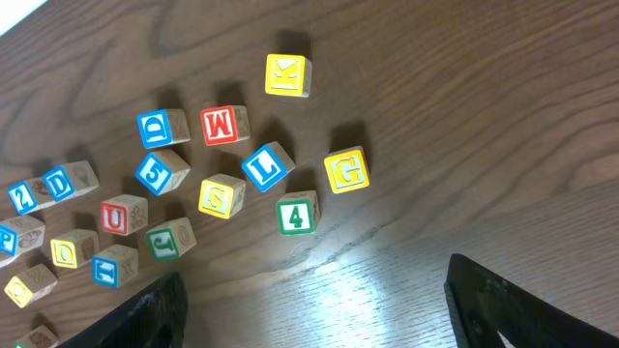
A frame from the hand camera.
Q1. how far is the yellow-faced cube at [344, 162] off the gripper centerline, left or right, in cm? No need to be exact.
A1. 3 centimetres right

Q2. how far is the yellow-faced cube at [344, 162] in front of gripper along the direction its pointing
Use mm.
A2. 155 millimetres

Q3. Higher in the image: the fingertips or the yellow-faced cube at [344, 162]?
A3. the yellow-faced cube at [344, 162]

